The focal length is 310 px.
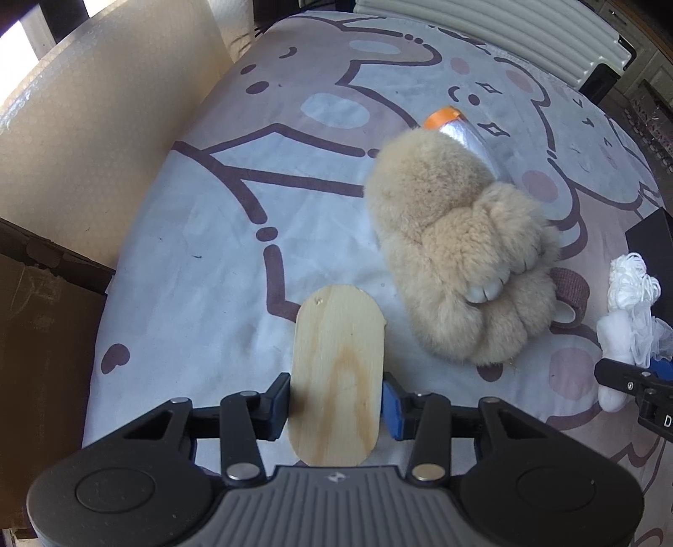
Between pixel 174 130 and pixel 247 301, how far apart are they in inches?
8.33

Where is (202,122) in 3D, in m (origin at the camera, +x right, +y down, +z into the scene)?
(-0.133, -0.184, 0.252)

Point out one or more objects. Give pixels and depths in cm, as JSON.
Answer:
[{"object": "oval wooden block", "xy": [336, 370], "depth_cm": 13.9}, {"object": "bubble-wrap roll", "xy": [105, 126], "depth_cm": 18.0}]

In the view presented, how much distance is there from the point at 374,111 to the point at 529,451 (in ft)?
0.957

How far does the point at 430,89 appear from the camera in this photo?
27.3 centimetres

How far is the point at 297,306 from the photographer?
7.80 inches

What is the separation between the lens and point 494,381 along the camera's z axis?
7.53 inches

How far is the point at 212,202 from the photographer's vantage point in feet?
0.723

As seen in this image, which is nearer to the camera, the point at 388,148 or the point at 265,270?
the point at 388,148

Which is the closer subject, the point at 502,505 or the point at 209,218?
the point at 502,505

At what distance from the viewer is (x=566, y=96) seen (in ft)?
1.055

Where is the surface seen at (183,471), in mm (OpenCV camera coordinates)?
(-34, 36, 57)

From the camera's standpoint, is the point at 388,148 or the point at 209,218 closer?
the point at 388,148

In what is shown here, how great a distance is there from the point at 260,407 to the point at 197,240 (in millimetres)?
154

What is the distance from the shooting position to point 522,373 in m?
0.194

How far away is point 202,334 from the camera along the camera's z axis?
0.191 m

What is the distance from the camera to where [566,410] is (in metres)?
0.189

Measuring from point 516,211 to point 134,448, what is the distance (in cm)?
19.0
